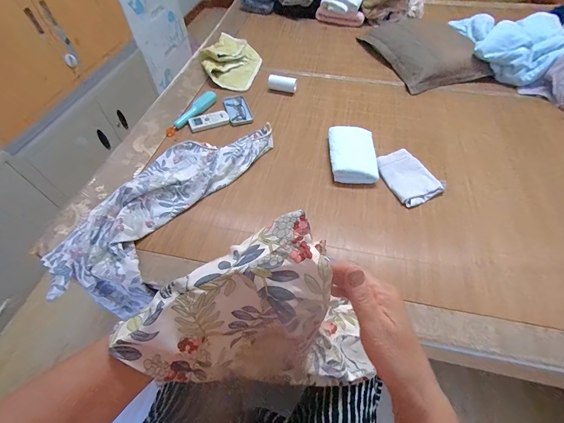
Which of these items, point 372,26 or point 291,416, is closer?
point 291,416

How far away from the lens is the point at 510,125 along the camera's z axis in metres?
0.935

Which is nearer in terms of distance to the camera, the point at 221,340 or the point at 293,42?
the point at 221,340

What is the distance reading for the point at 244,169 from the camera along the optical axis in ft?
2.426

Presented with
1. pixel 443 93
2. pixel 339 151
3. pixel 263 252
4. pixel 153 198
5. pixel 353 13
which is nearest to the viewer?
pixel 263 252

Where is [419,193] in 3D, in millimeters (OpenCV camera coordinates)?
(348, -46, 676)

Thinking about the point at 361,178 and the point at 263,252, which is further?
the point at 361,178

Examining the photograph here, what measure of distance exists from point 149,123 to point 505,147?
1.173 meters

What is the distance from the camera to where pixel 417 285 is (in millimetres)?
557

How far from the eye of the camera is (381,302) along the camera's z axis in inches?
9.68

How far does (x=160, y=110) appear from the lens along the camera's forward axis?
0.909m

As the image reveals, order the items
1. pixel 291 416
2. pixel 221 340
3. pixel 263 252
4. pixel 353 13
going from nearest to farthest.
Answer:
pixel 263 252
pixel 221 340
pixel 291 416
pixel 353 13

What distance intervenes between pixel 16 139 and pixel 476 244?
5.140 feet

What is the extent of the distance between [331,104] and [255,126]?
303 millimetres

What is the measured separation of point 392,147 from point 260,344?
71.1 cm

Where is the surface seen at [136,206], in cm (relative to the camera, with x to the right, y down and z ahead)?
(-34.4, -1.1, 63.1)

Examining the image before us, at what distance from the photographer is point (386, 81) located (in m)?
1.081

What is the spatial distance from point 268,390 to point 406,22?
1.623 meters

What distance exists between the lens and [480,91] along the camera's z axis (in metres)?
1.021

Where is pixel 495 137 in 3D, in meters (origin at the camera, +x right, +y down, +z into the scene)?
(0.728, -0.251, 0.912)

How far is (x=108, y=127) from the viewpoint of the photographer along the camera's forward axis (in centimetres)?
141.6

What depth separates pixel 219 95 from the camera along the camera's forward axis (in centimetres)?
99.7

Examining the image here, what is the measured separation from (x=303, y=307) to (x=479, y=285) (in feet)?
1.653
